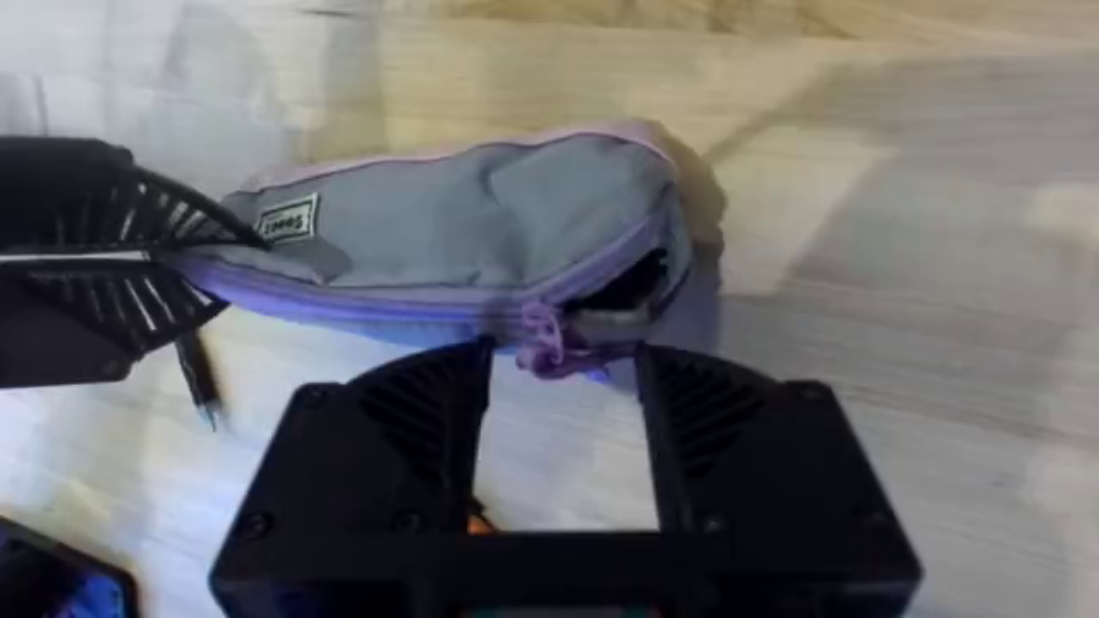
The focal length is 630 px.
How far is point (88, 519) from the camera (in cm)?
45.1
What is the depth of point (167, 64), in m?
0.343
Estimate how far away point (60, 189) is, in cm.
22.1
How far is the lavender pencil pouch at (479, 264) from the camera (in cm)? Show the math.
Physical size ≈ 16.9 cm
Edges: (231, 300), (687, 235)
Size in pixels = sqrt((687 - 231)^2 + (300 - 235)^2) = 461 px
Depth = focal length * physical size / size in pixels = 630 * 16.9 / 461 = 23.1 cm
